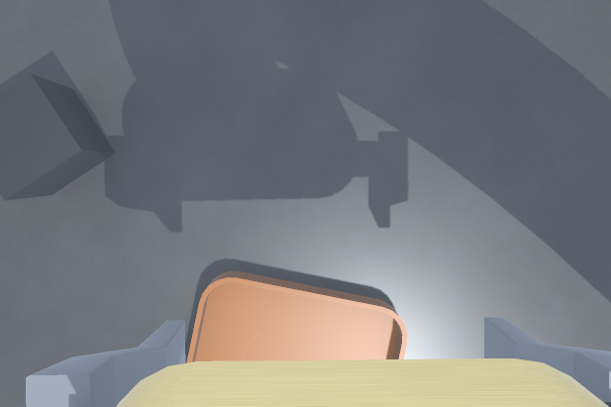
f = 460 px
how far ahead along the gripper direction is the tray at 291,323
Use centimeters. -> ~7.7 cm
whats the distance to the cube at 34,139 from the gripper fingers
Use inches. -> ~5.5 in
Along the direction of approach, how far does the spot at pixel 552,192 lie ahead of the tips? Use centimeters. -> ~8.4 cm
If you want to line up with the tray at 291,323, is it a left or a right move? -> left
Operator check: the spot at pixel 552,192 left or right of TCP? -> right
